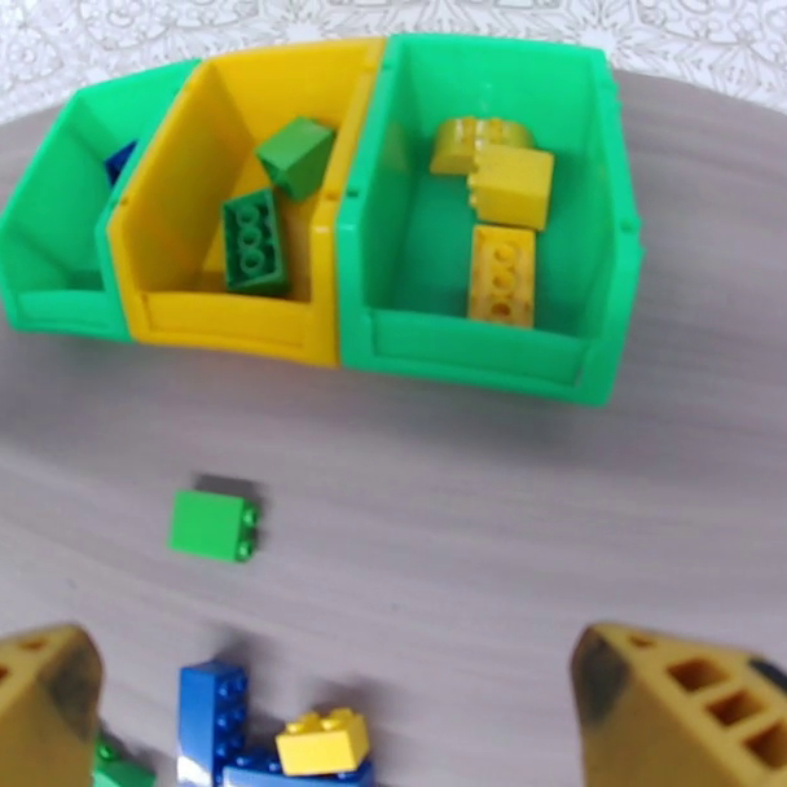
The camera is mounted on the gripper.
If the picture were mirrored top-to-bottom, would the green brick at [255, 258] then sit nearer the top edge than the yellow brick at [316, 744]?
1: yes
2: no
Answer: 2
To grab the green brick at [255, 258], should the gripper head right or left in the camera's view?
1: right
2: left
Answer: 2
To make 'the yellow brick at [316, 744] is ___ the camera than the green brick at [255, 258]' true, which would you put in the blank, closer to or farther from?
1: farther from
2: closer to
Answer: 2
